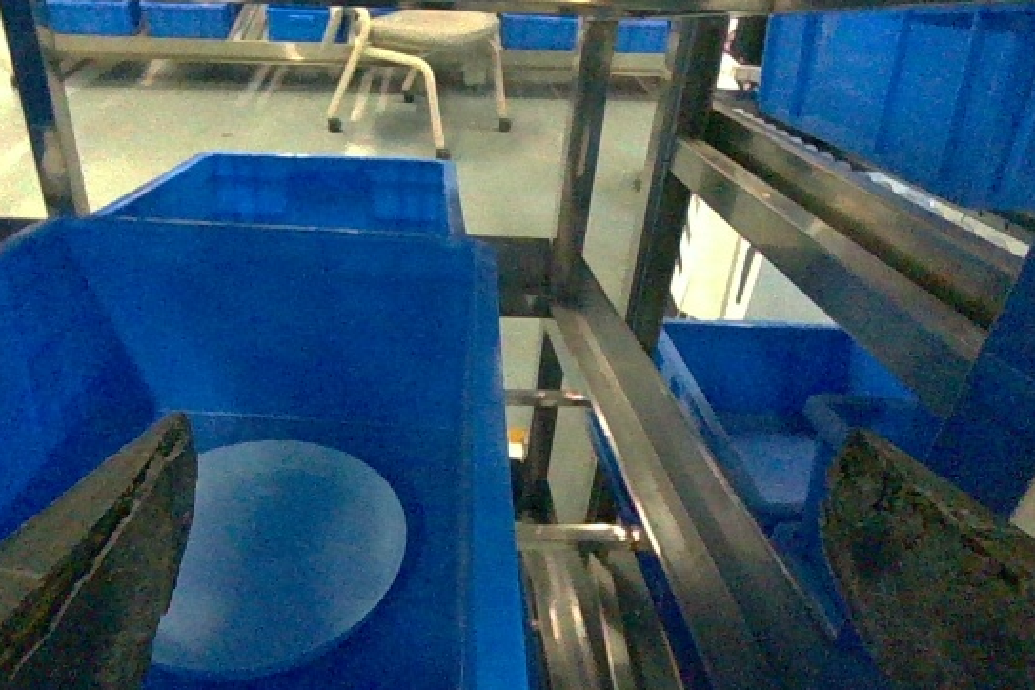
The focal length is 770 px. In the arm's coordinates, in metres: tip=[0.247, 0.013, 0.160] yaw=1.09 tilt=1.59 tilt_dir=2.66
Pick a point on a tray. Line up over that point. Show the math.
Tray: pixel (286, 553)
Where the gripper would land: below the image
Gap right in the image: about -0.101 m
Gap up in the image: about 0.256 m
Image right, in the arm's axes = (cos(yaw), sin(yaw)) = (cos(1.09), sin(1.09)) = (0.462, 0.887)
Image up, in the arm's axes = (-sin(yaw), cos(yaw)) = (-0.887, 0.462)
Move = gap right * image right + gap up * image up = -0.101 * (0.462, 0.887) + 0.256 * (-0.887, 0.462) = (-0.274, 0.029) m
Goal = tip + move = (0.247, 0.013) + (-0.274, 0.029) = (-0.027, 0.042) m
Distance to move = sqrt((-0.274)^2 + 0.029^2) = 0.276 m
Lined up before moving (within 0.02 m)? 0.276 >= 0.02, so no
